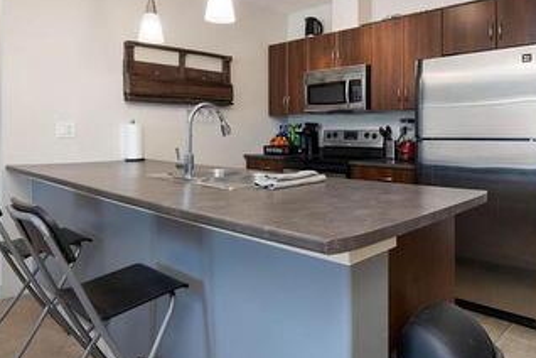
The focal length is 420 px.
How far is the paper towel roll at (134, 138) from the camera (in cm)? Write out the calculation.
Edges: (131, 120), (133, 161)
True size ≈ 31.8 cm
Apparent size = √((133 - 131)² + (161 - 120)²) = 41 px
Depth = focal length × true size / apparent size = 420 × 31.8 / 41 = 325.8 cm
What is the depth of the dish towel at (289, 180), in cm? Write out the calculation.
Edges: (252, 182), (326, 177)
True size ≈ 30.5 cm
Apparent size = √((326 - 252)² + (182 - 177)²) = 74 px
Depth = focal length × true size / apparent size = 420 × 30.5 / 74 = 173.1 cm
